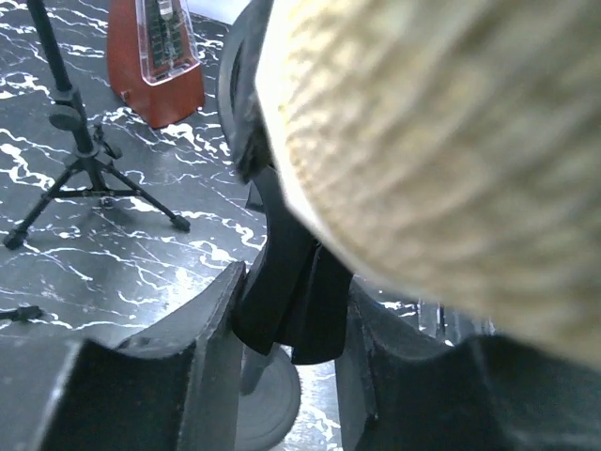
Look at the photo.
From what you can see on screen, is the tripod stand @ column 95, row 152 up or down from the brown metronome?
A. up
B. down
B. down
What lateral direction should the gripper take to retreat from the brown metronome?
A. left
B. right
B. right
Please indicate whether the tripod stand @ column 95, row 152 is to the left or right of the robot's gripper in the image.
A. left
B. right
A. left
